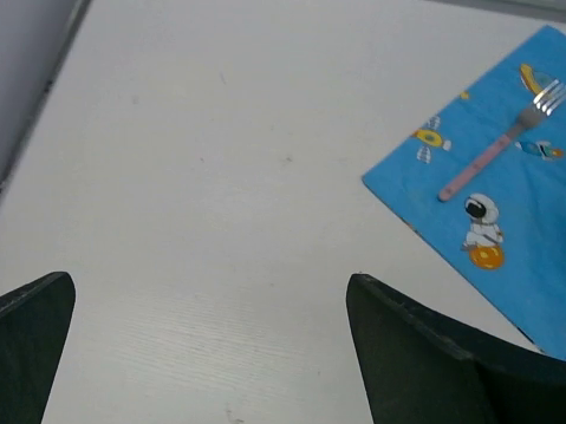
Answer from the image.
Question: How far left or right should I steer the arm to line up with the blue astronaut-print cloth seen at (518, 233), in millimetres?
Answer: right: 299

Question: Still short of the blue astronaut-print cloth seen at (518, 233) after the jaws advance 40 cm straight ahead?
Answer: No

